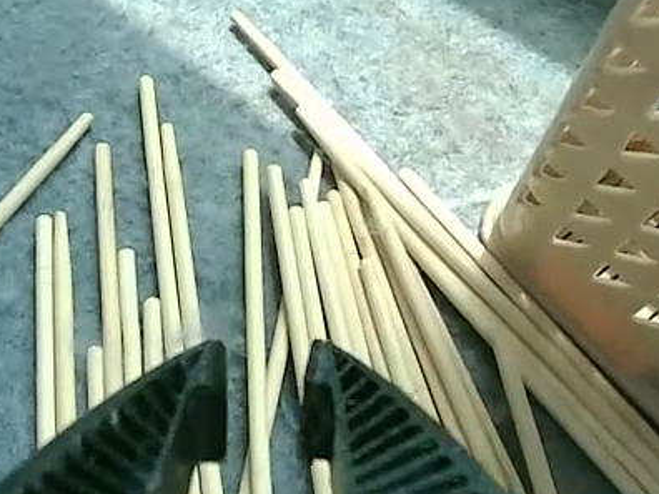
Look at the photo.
Could you estimate how much farther the spot at pixel (258, 75) is from the camera than the spot at pixel (621, 438), in centimeters? Leave out the unit.
Answer:
5.9
what is distance between the spot at pixel (541, 25) and the spot at pixel (258, 75)
Report lengths in centimeters. Leave out the unit.
Answer:
12.3
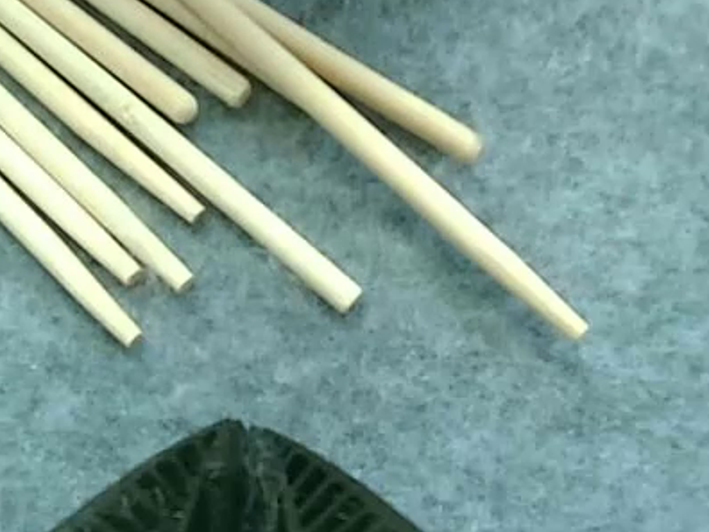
what is distance between the spot at pixel (478, 233) and the spot at pixel (287, 108)
Report lengths in centimeters. Leave out the unit.
Answer:
4.2
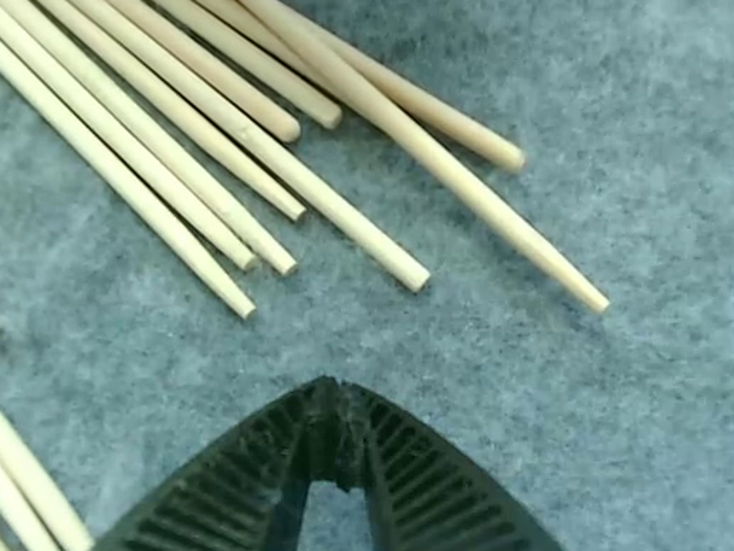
what is distance between the spot at pixel (714, 94) and the spot at pixel (730, 335)
Report lengths in centimeters. Leave out the unit.
Answer:
5.4
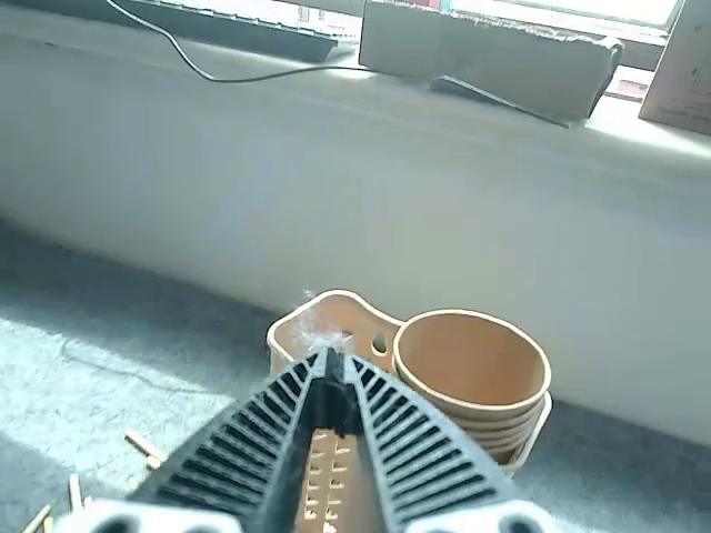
what is distance between the spot at pixel (333, 137) and the spot at pixel (452, 408)
Report lengths in centimeters. Leave out the unit.
Answer:
29.7
